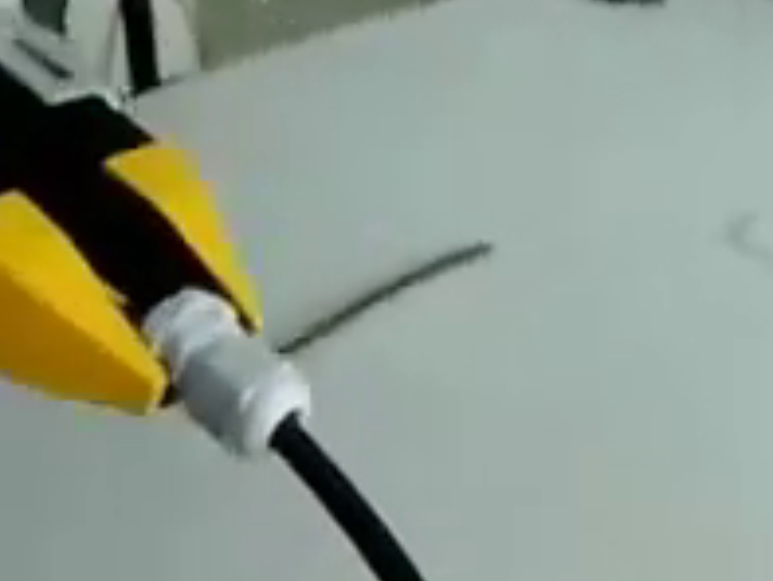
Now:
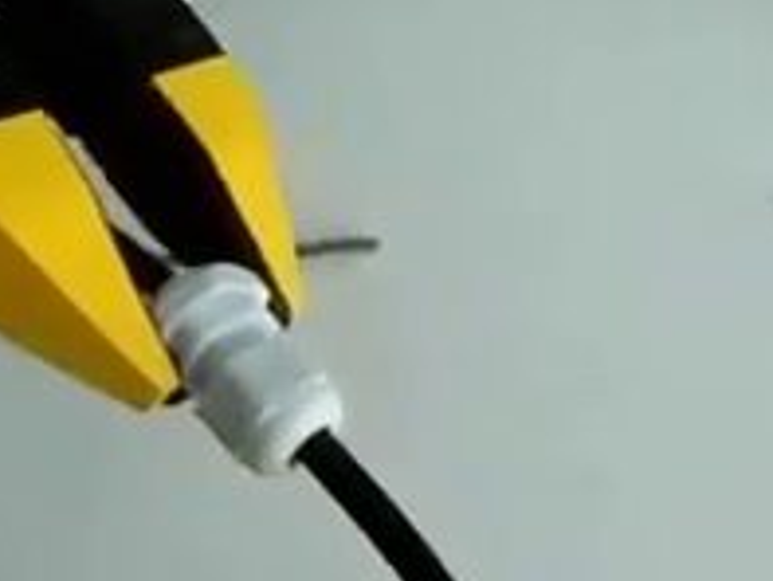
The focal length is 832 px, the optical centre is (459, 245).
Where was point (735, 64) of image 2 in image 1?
[660, 115]
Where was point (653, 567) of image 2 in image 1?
out of view
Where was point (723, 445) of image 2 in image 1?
[712, 489]
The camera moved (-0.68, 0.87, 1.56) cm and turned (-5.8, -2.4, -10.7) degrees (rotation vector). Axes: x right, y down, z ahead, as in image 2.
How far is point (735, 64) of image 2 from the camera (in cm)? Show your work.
In image 1: (660, 115)
Lens distortion: too large to triangulate
Depth by eye ~ 70.6 cm
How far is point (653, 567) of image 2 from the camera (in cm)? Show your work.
In image 1: out of view, so can't triangulate
Depth by eye ~ 34.2 cm
